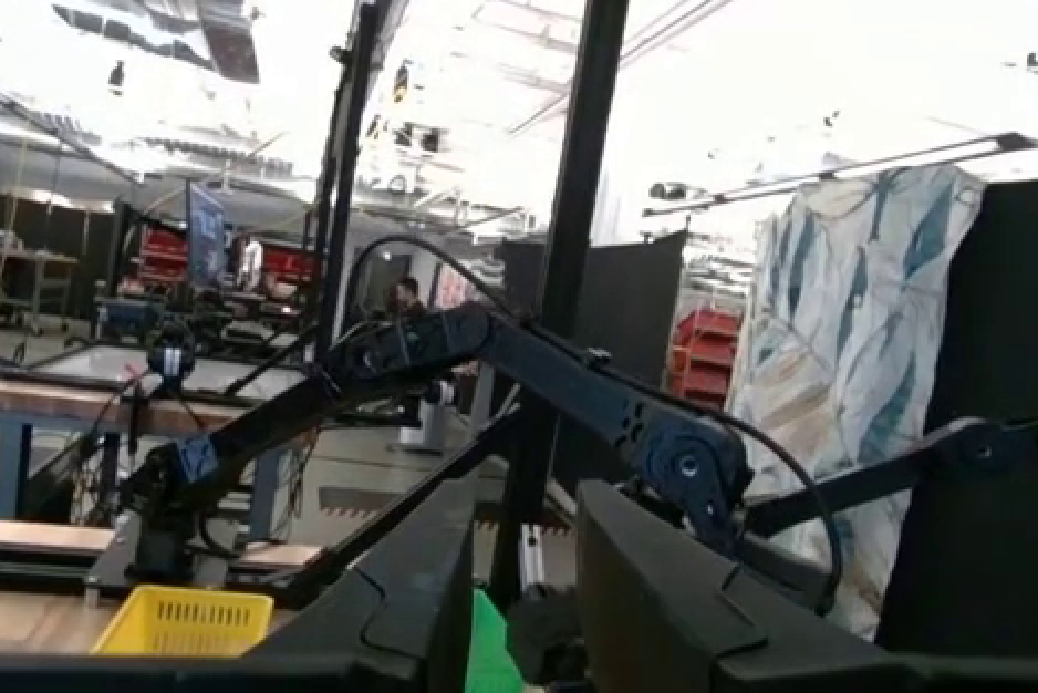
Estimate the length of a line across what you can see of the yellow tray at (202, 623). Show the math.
Real span ≈ 12.1 cm
Edges: (111, 622), (268, 622)
Span in pixels = 268 − 111 = 157 px
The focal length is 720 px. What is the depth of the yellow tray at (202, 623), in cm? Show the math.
Depth = focal length × real span ÷ span in pixels = 720 × 12.1 ÷ 157 = 55.5 cm
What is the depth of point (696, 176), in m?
4.419
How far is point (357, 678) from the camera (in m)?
0.035
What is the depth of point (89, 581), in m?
0.670
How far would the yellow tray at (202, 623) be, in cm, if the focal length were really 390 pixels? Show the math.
Depth = focal length × real span ÷ span in pixels = 390 × 12.1 ÷ 157 = 30.1 cm
